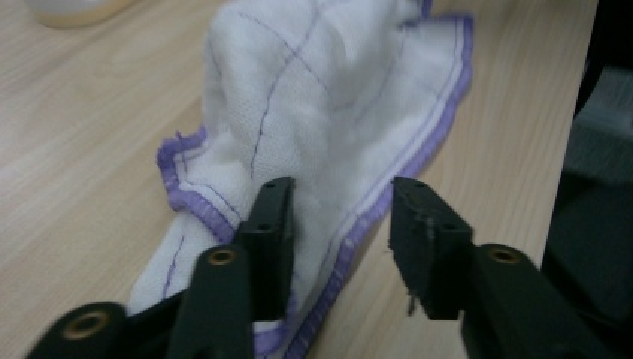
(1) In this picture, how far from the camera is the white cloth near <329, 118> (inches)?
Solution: approximately 5.6 inches
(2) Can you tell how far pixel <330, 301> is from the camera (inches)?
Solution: approximately 4.8 inches
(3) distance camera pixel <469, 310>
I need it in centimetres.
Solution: approximately 6.7 centimetres
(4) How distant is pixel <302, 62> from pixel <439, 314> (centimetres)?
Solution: approximately 10.7 centimetres
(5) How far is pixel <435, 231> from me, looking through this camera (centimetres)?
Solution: approximately 7.0 centimetres
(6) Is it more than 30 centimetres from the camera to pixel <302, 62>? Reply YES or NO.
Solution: NO
